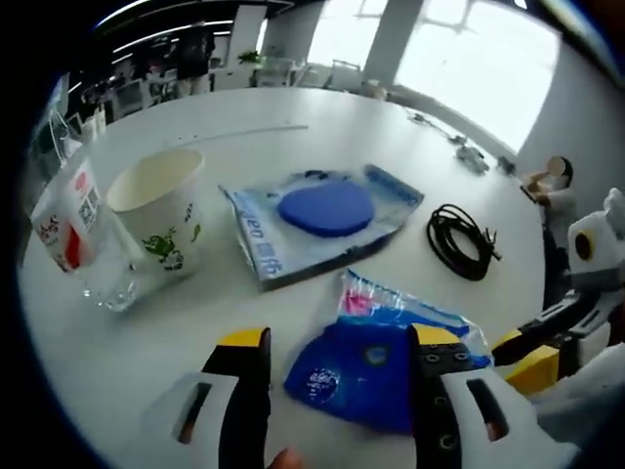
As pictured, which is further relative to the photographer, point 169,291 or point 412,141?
point 412,141

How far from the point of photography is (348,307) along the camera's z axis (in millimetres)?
150

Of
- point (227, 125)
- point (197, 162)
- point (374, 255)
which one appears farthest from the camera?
point (227, 125)

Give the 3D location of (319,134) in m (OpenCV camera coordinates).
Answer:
(-0.026, -0.214, 0.378)

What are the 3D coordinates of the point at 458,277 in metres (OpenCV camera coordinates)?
(0.144, 0.041, 0.204)

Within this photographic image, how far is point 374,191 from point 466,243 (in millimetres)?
153

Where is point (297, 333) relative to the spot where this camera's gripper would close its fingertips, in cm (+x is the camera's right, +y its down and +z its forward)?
(-2.2, 1.4, 0.8)

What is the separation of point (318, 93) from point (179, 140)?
2.336 ft

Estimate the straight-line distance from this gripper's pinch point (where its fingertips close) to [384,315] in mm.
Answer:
51

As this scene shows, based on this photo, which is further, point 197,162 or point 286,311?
point 286,311

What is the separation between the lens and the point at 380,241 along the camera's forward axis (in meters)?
0.210

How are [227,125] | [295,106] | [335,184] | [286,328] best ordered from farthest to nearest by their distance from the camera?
1. [295,106]
2. [227,125]
3. [335,184]
4. [286,328]

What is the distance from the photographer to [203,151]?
0.258 m

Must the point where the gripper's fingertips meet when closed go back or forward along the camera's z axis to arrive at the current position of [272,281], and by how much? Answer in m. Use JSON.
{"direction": "forward", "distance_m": 0.030}

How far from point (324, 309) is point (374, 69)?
10.307ft

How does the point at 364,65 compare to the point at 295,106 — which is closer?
the point at 295,106

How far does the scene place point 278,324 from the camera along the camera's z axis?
0.133 metres

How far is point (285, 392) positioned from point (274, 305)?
0.208ft

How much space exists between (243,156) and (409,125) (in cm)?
70.6

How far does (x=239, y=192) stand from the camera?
7.38 inches

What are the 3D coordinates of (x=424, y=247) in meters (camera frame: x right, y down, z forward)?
(0.105, 0.008, 0.222)

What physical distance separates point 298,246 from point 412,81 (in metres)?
2.758

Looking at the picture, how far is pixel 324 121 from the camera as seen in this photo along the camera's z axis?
1.463ft

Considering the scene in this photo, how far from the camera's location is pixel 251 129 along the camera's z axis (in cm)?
34.0

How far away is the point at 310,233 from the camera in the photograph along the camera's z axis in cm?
18.8

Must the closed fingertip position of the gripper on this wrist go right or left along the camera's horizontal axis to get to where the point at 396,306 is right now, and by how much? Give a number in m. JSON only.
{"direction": "right", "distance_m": 0.056}

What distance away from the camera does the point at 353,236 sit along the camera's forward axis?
0.195 metres
